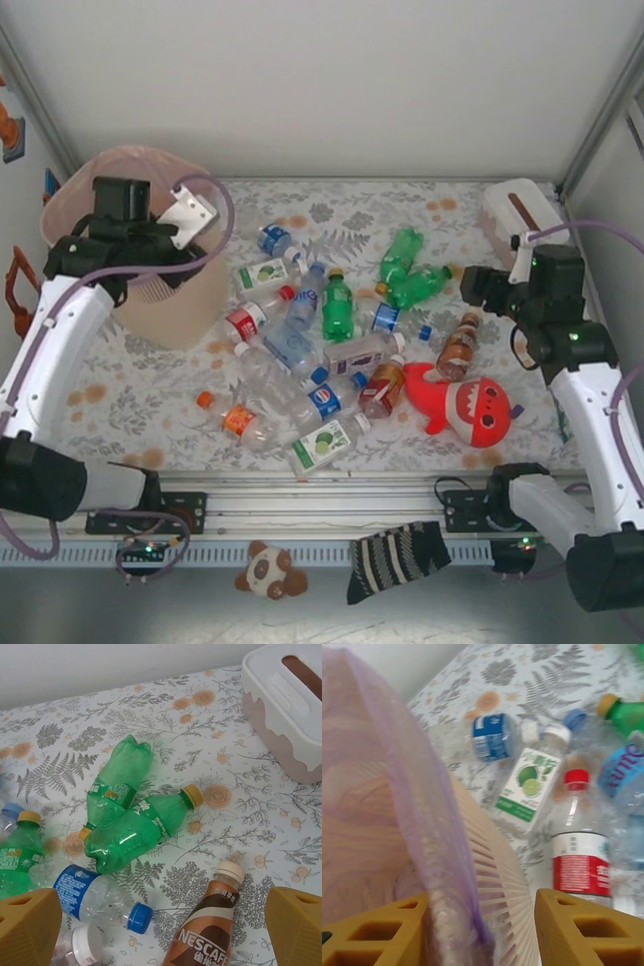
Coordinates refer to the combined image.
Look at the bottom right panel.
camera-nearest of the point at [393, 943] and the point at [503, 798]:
the point at [393, 943]
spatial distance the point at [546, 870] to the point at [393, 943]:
30.9 cm
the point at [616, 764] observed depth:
29.3 cm
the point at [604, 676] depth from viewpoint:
40.0 cm
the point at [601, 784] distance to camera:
32.5 cm
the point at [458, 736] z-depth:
44.9 cm
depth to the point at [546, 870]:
34.6 cm
